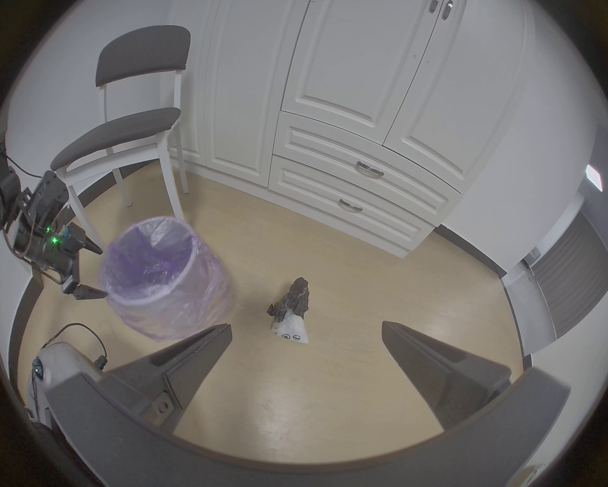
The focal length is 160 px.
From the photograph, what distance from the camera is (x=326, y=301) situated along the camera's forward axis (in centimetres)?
56.1

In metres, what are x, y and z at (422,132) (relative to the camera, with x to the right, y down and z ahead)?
(0.407, -0.379, 0.417)

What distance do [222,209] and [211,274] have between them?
505 millimetres

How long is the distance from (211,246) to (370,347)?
68.3cm

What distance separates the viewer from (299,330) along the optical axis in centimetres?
42.2

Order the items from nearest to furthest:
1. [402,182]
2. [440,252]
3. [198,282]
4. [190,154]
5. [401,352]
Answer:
[401,352] < [198,282] < [402,182] < [190,154] < [440,252]

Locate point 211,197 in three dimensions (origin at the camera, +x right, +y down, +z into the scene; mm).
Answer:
(-479, -241, 766)

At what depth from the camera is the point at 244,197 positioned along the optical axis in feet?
2.708

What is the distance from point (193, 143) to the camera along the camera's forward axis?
70.4cm

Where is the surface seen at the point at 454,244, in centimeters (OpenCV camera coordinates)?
(142.2, 0.6, 121.2)

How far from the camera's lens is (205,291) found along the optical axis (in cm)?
30.3

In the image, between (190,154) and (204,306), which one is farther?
(190,154)

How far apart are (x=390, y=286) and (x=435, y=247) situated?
0.719 metres

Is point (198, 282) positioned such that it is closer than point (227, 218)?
Yes

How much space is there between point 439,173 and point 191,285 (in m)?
0.828

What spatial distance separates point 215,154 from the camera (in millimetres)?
727

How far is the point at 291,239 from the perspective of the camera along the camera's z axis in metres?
0.712

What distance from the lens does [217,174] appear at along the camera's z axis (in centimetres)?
82.1

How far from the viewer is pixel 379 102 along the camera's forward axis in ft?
1.330

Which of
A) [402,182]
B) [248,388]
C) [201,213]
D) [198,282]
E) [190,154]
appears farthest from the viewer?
[190,154]

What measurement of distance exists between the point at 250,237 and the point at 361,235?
1.749ft

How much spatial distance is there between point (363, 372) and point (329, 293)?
0.292 meters

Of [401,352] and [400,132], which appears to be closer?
[401,352]
